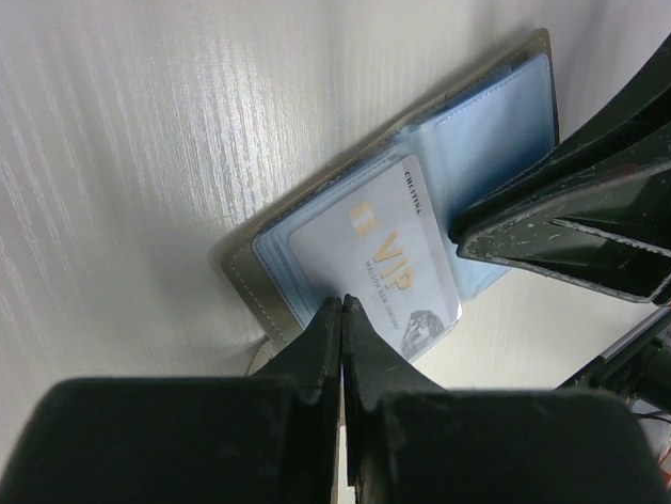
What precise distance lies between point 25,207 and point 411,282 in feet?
0.415

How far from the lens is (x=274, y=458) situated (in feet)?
0.105

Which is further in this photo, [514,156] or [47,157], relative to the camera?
[514,156]

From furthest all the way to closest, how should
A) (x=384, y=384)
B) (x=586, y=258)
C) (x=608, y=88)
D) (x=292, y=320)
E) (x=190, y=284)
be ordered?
(x=608, y=88) → (x=586, y=258) → (x=292, y=320) → (x=190, y=284) → (x=384, y=384)

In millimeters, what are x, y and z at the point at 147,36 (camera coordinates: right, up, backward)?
(-45, 51, -99)

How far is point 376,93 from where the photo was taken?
0.463ft

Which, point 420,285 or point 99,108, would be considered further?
point 420,285

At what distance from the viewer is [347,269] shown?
14.8 cm

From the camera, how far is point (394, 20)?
135 millimetres

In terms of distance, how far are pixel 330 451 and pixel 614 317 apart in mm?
397

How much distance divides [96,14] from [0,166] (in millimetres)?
40

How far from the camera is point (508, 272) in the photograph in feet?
0.759

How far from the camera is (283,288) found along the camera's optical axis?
13.9 centimetres

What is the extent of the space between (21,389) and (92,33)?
0.091 metres

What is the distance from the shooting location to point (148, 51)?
10.0cm

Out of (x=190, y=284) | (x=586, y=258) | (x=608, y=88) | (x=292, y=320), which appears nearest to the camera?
(x=190, y=284)

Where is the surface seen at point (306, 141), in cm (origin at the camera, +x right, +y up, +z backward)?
(-0.9, 3.5, -13.2)

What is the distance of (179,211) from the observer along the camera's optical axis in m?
0.117

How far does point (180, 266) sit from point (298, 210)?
0.039 m

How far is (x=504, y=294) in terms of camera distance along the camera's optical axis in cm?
23.6

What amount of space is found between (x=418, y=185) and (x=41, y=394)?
0.435ft

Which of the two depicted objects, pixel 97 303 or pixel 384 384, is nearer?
pixel 384 384

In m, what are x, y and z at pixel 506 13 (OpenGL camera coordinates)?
(0.067, 0.094, -0.163)
